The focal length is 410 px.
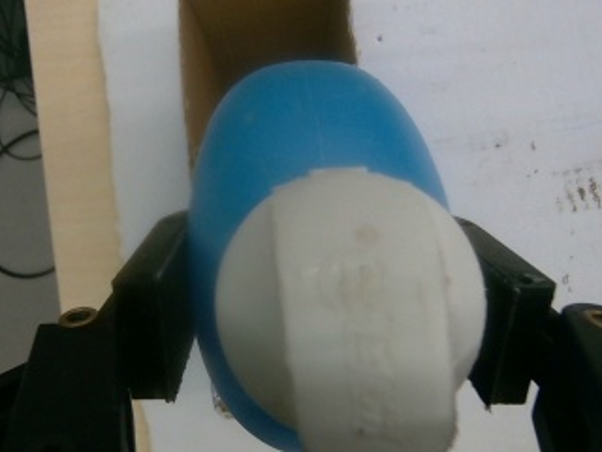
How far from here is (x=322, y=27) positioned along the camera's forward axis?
283 millimetres

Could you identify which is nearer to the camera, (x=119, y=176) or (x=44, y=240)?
(x=119, y=176)

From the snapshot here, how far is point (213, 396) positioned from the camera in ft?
1.251

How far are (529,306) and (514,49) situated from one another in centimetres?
39.3

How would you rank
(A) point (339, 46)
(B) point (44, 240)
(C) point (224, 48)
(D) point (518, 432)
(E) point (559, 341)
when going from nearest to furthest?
(E) point (559, 341) → (A) point (339, 46) → (C) point (224, 48) → (D) point (518, 432) → (B) point (44, 240)

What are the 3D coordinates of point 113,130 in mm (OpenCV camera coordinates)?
(-186, -94, 390)

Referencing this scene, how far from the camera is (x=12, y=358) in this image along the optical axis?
0.996m

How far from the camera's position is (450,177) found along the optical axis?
15.26 inches

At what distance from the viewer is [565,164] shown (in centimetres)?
38.8

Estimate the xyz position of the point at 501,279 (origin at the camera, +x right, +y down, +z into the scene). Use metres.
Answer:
(0.038, 0.010, 0.079)

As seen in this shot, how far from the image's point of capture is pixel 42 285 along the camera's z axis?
39.11 inches

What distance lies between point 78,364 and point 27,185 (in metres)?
1.158

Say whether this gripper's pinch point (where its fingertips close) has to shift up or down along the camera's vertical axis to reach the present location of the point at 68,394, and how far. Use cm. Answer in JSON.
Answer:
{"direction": "down", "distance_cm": 1.7}

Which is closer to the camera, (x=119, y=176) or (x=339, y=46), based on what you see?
(x=339, y=46)

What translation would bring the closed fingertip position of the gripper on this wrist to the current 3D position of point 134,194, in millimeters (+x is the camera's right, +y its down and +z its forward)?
(-166, -37, 275)

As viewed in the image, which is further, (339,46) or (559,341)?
(339,46)

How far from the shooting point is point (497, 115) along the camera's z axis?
0.389 metres

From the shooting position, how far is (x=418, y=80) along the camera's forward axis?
0.390 meters

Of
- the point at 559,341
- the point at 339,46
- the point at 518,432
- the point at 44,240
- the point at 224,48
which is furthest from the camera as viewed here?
the point at 44,240

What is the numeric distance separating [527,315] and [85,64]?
0.452 meters

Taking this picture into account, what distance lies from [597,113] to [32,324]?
3.902ft

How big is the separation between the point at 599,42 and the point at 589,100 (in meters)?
0.054

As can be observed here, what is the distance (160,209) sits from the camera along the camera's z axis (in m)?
0.386

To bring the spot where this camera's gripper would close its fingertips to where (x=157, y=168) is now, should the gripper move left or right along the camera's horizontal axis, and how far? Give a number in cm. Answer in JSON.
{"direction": "left", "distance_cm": 14.3}

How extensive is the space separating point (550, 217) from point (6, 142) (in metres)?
1.183

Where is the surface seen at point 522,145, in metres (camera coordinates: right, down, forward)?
(0.202, -0.074, 0.388)

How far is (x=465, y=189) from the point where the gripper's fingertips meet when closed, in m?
0.315
